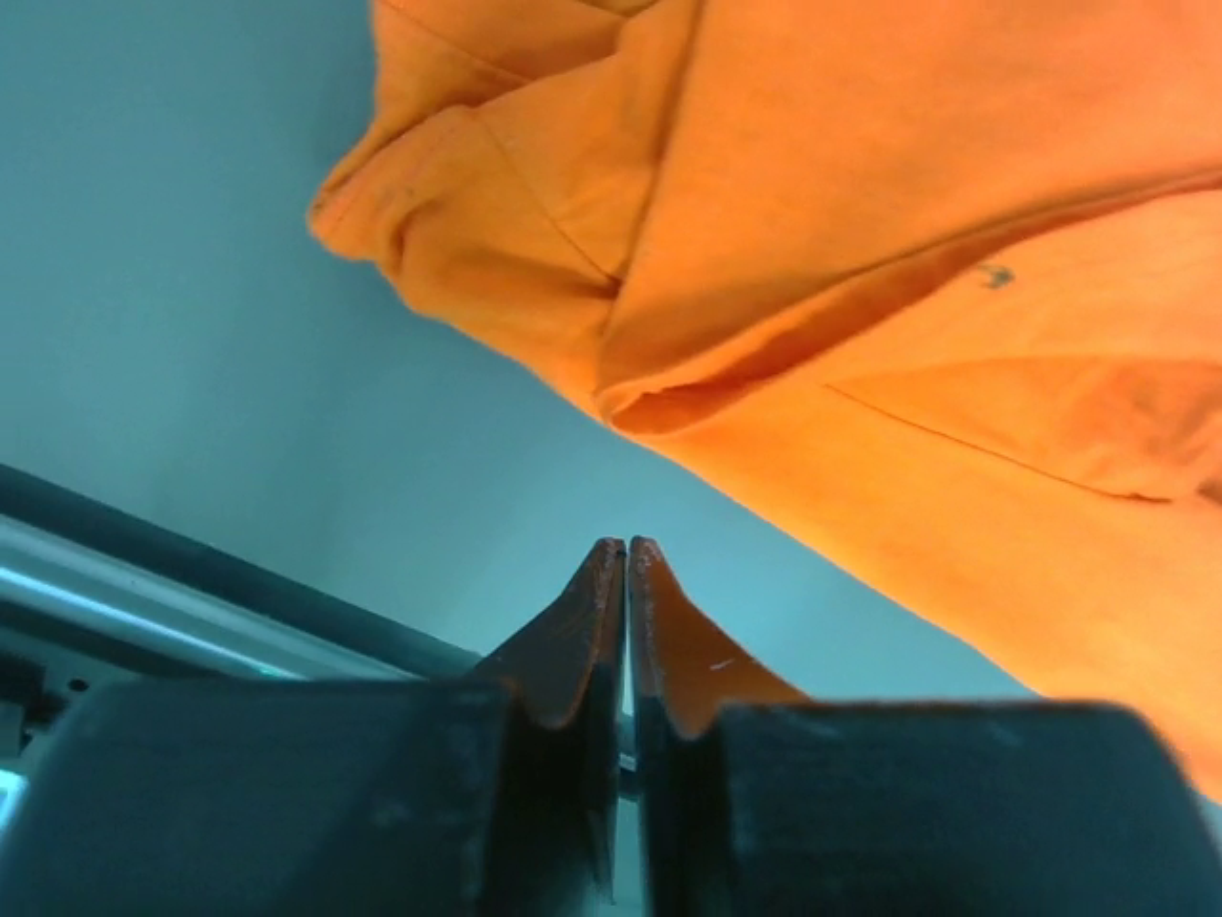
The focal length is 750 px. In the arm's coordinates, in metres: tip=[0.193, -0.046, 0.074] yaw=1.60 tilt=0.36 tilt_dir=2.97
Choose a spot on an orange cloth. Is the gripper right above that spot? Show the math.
Orange cloth: pixel (875, 258)
Spot straight below the gripper: (613, 441)
Gap right in the image ≈ 0.064 m
Gap up in the image ≈ 0.044 m
Image right, in the arm's axes = (cos(yaw), sin(yaw)) = (cos(1.60), sin(1.60)) = (-0.029, 1.000)
Image up, in the arm's axes = (-sin(yaw), cos(yaw)) = (-1.000, -0.029)
Move = gap right × image right + gap up × image up = 0.064 × (-0.029, 1.000) + 0.044 × (-1.000, -0.029) = (-0.046, 0.063) m
Target = tip + move = (0.193, -0.046) + (-0.046, 0.063) = (0.147, 0.017) m
Distance to move = √((-0.046)² + 0.063²) = 0.078 m
Lined up (within 0.02 m)? 0.078 ≥ 0.02, so no
